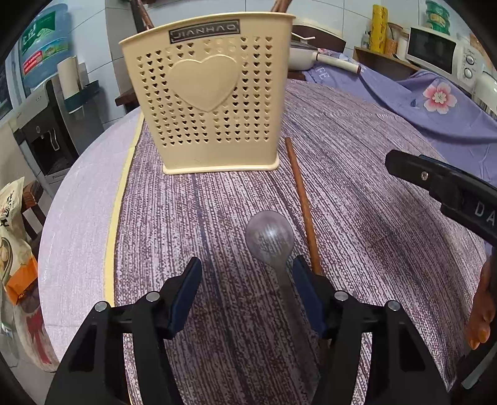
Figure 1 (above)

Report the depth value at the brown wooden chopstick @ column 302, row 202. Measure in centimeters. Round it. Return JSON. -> {"answer_cm": 17}
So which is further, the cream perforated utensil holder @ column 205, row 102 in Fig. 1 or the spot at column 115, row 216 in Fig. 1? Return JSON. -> {"answer": "spot at column 115, row 216 in Fig. 1"}
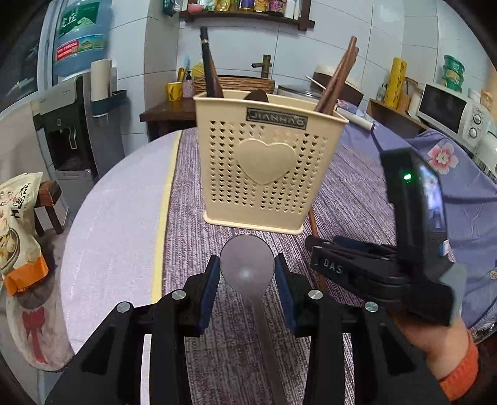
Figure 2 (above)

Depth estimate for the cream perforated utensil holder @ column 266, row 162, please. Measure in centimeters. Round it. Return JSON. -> {"answer_cm": 18}
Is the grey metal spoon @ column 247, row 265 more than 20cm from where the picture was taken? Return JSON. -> {"answer": false}
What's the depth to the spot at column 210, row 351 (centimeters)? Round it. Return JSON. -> {"answer_cm": 13}
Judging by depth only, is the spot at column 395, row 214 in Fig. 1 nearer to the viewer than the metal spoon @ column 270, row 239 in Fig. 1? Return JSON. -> {"answer": false}
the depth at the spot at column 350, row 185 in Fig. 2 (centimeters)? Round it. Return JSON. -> {"answer_cm": 36}
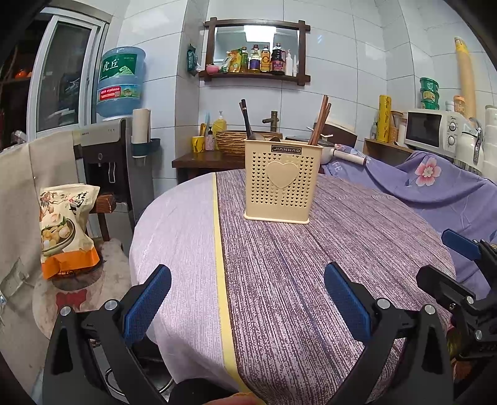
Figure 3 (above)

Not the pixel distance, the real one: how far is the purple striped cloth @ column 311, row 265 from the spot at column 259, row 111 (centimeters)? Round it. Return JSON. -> {"answer_cm": 124}
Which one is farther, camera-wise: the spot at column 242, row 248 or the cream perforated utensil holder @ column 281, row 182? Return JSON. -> {"answer": "cream perforated utensil holder @ column 281, row 182"}
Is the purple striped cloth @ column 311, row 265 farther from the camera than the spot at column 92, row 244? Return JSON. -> {"answer": false}
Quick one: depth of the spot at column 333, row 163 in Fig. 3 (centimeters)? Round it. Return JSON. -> {"answer_cm": 92}
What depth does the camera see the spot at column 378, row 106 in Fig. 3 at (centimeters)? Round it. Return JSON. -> {"answer_cm": 111}
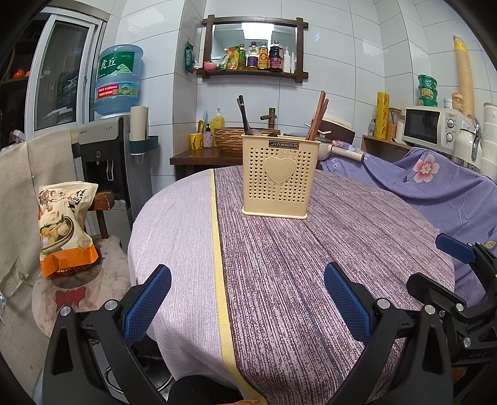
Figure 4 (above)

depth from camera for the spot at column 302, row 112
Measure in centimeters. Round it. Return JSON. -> {"answer_cm": 121}
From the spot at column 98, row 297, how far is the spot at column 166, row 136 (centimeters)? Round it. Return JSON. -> {"answer_cm": 91}
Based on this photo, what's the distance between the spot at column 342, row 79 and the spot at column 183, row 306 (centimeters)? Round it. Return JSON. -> {"answer_cm": 160}
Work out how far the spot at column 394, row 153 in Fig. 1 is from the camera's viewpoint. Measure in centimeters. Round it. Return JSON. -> {"answer_cm": 9}
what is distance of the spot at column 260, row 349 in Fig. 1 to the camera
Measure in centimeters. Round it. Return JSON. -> {"answer_cm": 10}
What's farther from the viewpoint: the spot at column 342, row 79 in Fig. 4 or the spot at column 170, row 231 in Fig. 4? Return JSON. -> {"answer": "spot at column 342, row 79 in Fig. 4"}
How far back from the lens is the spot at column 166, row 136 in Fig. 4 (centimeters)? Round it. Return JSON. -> {"answer_cm": 94}
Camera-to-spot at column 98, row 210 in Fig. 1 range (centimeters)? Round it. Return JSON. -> {"answer_cm": 17}
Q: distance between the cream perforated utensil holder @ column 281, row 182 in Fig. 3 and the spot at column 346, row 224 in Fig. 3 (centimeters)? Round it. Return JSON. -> {"answer_cm": 17}
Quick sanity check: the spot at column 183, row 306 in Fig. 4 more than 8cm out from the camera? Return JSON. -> {"answer": true}
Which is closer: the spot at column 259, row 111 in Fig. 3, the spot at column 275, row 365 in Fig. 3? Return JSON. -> {"answer": "spot at column 275, row 365 in Fig. 3"}
